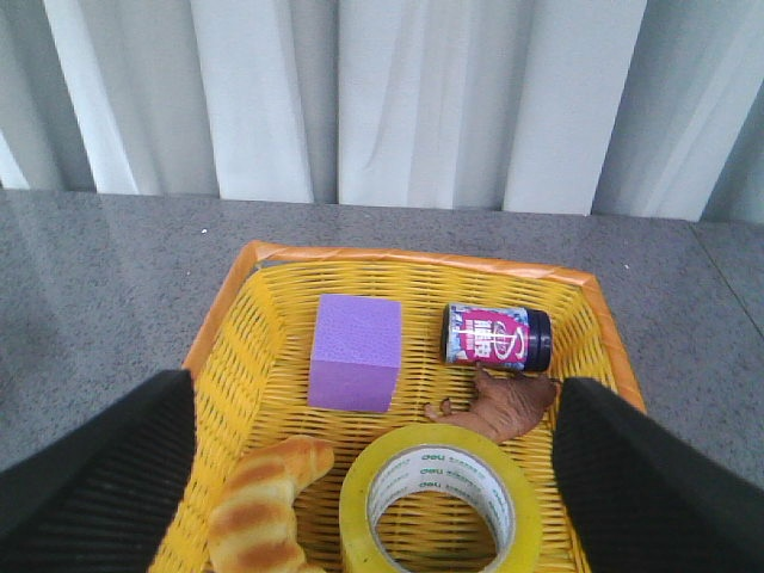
If the brown toy animal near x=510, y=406 and the croissant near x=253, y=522 were packed into a tray keeping their left-to-right order from the photo, which end would the brown toy animal go in, right or left?
Right
When passing the brown toy animal over to the croissant, does the object travel rightward in the photo?
No
If you index the photo as a matrix with rows counted from the top, does the purple block near x=356, y=340 sit in a later row than the tape?
No
Moving sideways at a steady speed, the yellow basket near x=247, y=361 would exit the picture quickest by heading which way, left or right?
Left
